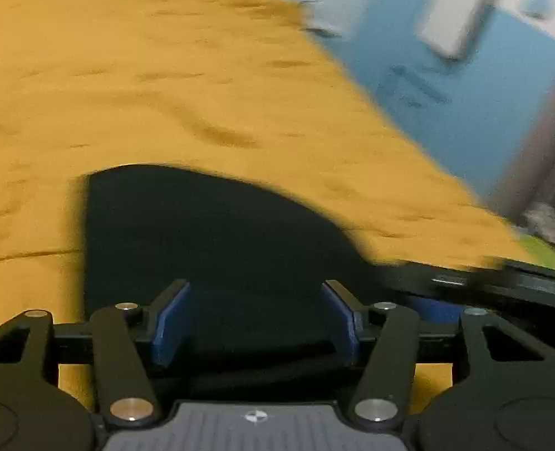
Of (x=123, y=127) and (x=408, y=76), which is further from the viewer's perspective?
(x=408, y=76)

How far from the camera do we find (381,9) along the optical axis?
203.3cm

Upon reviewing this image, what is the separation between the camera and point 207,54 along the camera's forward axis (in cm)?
70.9

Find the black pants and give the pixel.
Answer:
(220, 241)

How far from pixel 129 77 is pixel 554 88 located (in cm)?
149.4

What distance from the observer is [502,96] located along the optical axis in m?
1.45

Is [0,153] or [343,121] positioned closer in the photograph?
[0,153]

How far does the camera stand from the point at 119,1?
0.84 metres

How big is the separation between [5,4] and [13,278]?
745 mm

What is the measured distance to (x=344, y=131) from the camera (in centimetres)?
64.7

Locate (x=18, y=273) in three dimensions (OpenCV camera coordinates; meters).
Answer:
(-0.175, 0.037, 0.242)

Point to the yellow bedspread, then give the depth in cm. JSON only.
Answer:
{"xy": [30, 69], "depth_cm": 46.2}

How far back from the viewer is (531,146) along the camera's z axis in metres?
1.44

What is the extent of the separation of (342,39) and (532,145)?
1295mm

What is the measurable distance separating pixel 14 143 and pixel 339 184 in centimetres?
36.5

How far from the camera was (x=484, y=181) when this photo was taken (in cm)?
156.7

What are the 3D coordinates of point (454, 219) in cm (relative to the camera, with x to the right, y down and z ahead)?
(23.4, -0.4, 51.3)

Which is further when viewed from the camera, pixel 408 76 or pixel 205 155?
pixel 408 76

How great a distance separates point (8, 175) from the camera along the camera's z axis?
30.6cm
